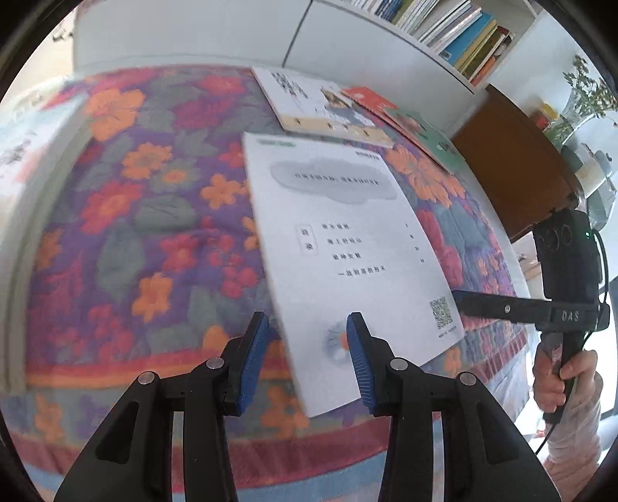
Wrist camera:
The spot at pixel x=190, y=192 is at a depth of 14.8 cm.
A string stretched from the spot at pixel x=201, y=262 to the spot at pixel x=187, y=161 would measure 9.1 cm.
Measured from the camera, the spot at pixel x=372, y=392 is 6.6 cm away.
